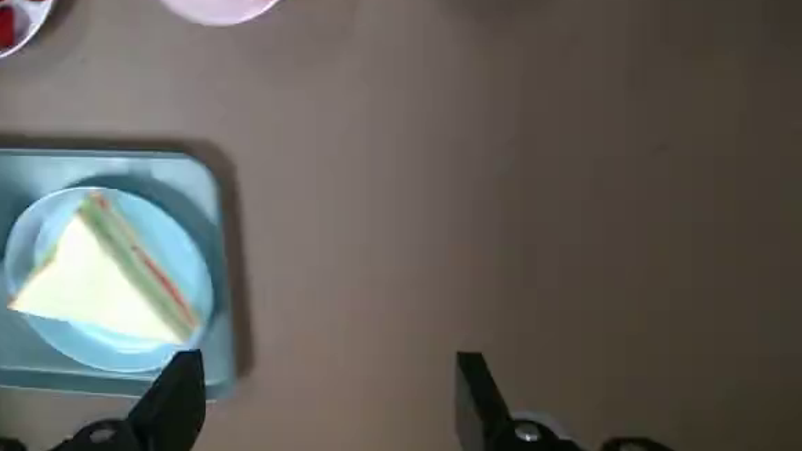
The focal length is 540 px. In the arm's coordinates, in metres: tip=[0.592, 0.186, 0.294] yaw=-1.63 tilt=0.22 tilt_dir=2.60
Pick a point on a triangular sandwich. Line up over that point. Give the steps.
Triangular sandwich: pixel (105, 280)
Where the gripper would land: (389, 138)
Offset right in the picture ≈ -0.226 m
Offset up in the picture ≈ -0.109 m
Picture right, in the arm's axes = (cos(yaw), sin(yaw)) = (cos(-1.63), sin(-1.63)) = (-0.059, -0.998)
Picture up, in the arm's axes = (-sin(yaw), cos(yaw)) = (0.998, -0.059)
Move = offset right · picture right + offset up · picture up = -0.226 · (-0.059, -0.998) + (-0.109) · (0.998, -0.059) = (-0.095, 0.232) m
Target = tip + move = (0.592, 0.186) + (-0.095, 0.232) = (0.497, 0.418) m
Distance to move = √((-0.095)² + 0.232²) = 0.251 m
Lined up before the move (within 0.02 m)? 0.251 ≥ 0.02, so no
